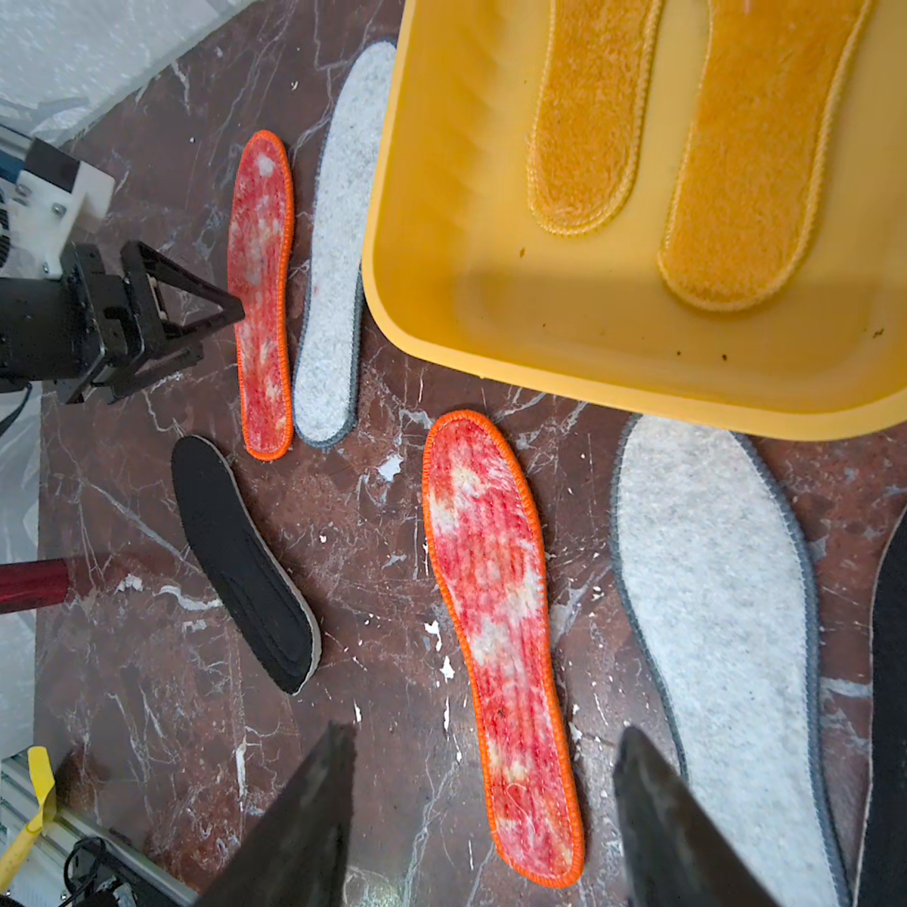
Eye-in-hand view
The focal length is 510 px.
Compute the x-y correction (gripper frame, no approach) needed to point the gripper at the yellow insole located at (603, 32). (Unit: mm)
You'd move 61 mm to the right and 151 mm up.
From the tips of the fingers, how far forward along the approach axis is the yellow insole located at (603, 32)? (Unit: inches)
Estimated 10.1 in.
